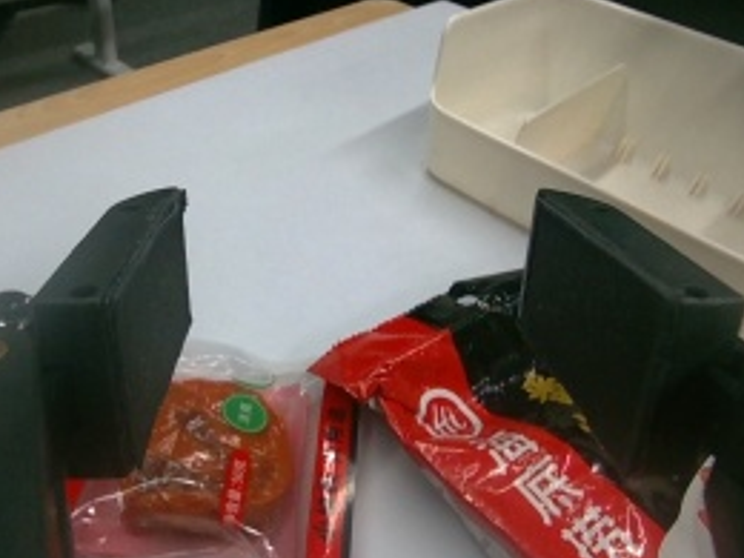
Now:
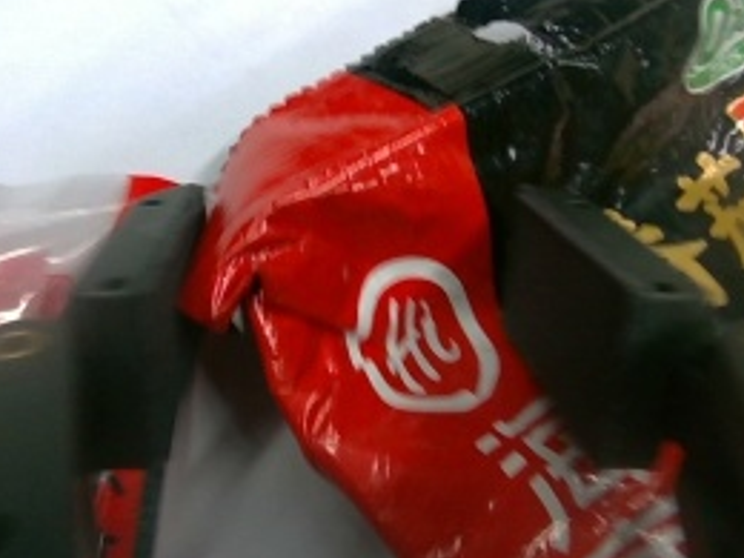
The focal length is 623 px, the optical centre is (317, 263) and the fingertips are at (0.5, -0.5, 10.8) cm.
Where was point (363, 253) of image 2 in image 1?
[419, 384]
